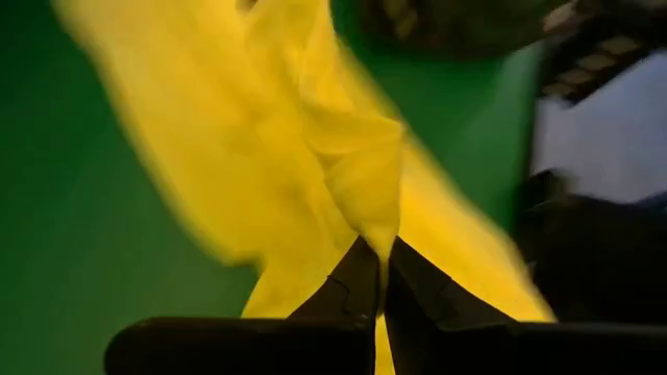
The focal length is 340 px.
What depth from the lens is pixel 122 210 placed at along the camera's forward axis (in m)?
0.307

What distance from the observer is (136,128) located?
13.23 inches

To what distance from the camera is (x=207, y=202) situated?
0.321 m

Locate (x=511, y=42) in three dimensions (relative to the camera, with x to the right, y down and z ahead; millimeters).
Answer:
(238, -203, 455)

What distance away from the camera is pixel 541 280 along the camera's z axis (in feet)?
1.199

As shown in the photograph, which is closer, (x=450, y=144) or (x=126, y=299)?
(x=126, y=299)

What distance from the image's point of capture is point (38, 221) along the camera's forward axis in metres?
0.289

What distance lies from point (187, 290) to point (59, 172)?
0.534 ft

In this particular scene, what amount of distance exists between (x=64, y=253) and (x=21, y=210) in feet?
0.181

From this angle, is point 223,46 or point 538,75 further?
point 538,75

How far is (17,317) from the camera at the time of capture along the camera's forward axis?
262 millimetres

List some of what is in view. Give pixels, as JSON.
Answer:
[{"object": "shirt", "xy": [377, 231]}]

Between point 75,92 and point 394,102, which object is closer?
point 75,92

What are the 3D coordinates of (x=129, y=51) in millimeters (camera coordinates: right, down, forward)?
(-226, -152, 365)

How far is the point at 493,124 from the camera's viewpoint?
0.449 metres

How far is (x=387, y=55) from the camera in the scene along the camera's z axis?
0.452 m

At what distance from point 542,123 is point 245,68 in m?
0.419

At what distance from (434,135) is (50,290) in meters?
0.412
